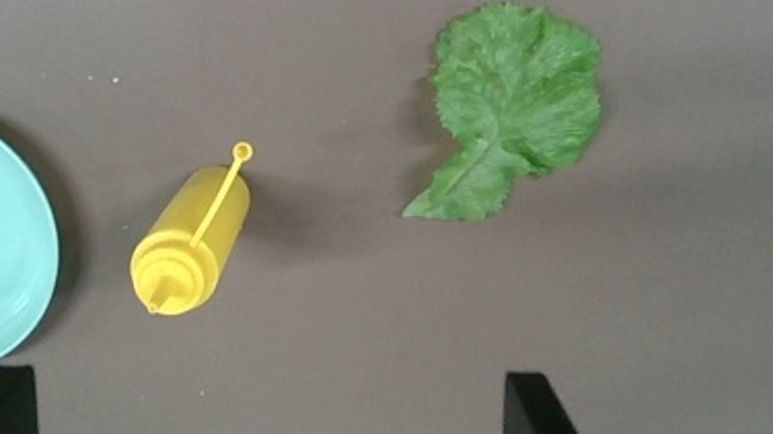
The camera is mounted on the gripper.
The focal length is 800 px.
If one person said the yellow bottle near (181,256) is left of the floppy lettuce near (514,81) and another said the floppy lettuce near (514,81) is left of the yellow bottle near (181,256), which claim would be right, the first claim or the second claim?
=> The first claim.
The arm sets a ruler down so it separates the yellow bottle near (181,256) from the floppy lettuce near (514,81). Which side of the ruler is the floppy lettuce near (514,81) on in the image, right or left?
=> Right.
